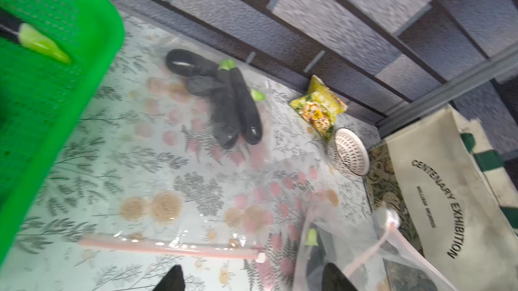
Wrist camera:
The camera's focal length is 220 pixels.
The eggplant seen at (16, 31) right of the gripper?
No.
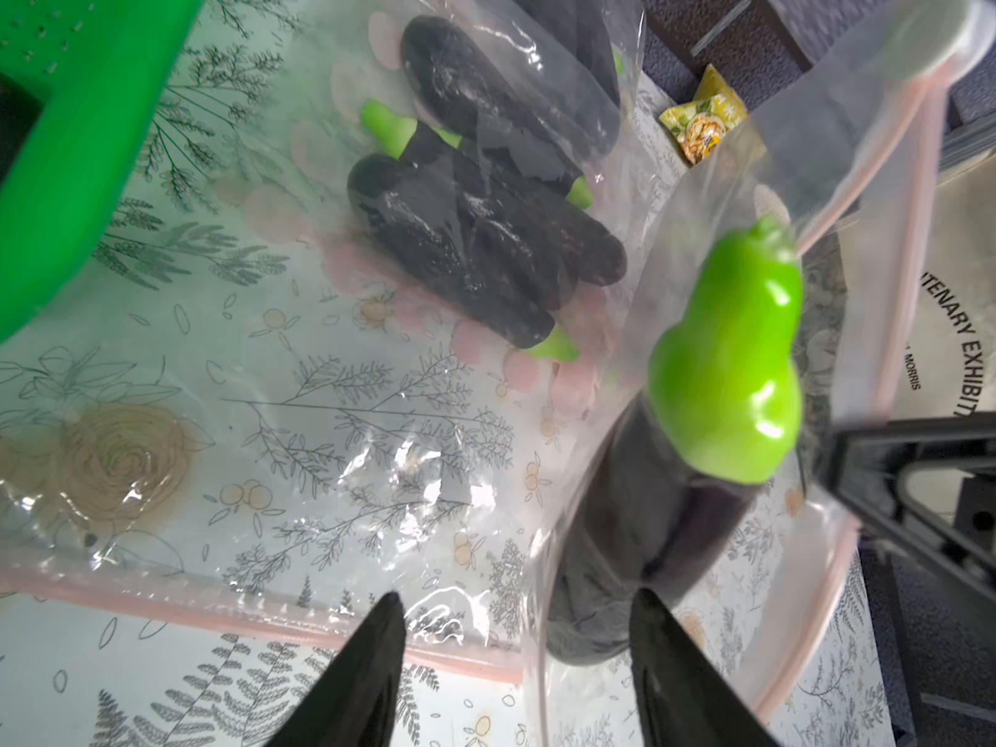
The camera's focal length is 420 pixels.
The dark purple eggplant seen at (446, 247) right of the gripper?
No.
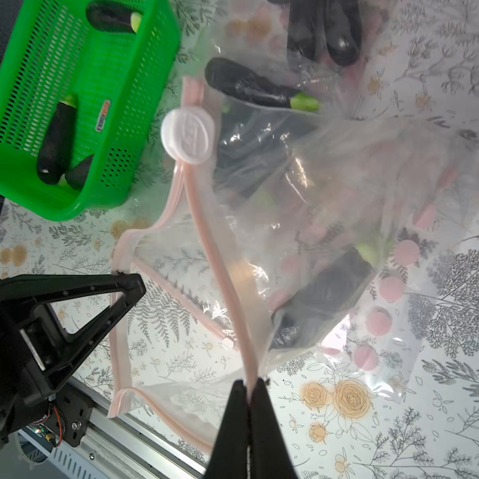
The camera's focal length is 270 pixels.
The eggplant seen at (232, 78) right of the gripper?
No.
